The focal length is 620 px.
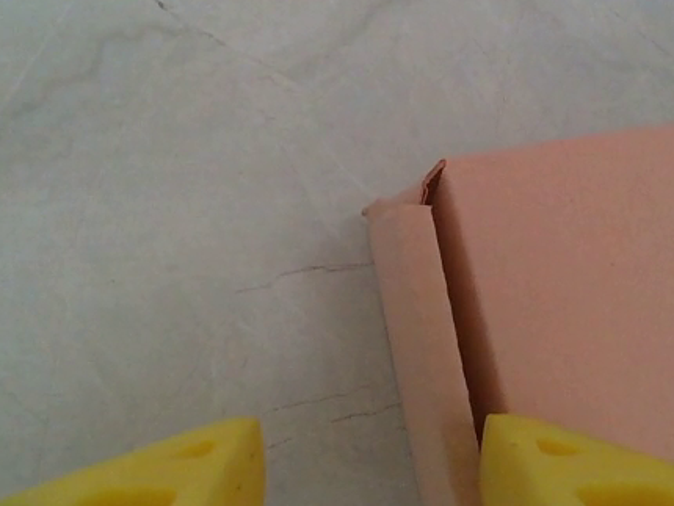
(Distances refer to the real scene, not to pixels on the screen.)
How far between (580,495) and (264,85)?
0.337 ft

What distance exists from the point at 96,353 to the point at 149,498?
0.181ft

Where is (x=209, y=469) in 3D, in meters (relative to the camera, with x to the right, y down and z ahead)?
(-0.015, 0.026, 0.075)

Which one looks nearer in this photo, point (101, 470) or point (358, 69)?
point (101, 470)

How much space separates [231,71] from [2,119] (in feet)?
0.15

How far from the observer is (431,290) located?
0.10 m

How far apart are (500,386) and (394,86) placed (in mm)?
77

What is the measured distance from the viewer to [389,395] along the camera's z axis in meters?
0.14

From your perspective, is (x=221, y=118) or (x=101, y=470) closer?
(x=101, y=470)

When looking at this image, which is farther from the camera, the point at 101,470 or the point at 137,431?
the point at 137,431

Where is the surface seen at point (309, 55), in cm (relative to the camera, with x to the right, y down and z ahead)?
(-0.6, -4.5, 13.9)

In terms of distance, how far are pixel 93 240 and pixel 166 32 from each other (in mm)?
47

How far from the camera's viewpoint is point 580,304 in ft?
0.33

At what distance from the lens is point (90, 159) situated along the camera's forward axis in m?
0.12

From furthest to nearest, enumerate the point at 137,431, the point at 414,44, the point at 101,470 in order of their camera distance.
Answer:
the point at 414,44, the point at 137,431, the point at 101,470

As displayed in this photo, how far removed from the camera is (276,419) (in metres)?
0.13

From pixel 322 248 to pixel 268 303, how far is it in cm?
1.6

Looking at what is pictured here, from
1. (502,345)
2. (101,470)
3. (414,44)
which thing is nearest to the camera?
(101,470)

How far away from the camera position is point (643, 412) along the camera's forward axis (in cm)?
10.0

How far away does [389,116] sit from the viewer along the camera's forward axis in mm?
142

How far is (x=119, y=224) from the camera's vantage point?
125 millimetres

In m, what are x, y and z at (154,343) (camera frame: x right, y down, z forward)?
(-0.036, 0.018, 0.124)

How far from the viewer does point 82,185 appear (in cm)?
12.4
